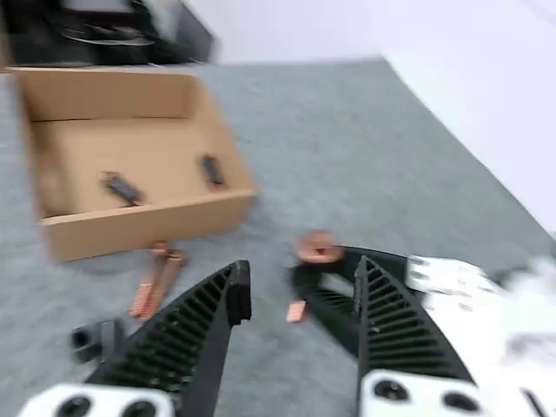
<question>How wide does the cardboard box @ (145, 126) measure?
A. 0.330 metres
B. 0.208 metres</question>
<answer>B</answer>
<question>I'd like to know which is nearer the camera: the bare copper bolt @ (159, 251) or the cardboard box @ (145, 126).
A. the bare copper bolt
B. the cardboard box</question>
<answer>A</answer>
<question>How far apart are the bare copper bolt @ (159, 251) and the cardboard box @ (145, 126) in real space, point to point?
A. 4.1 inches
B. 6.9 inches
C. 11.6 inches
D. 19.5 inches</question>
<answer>B</answer>
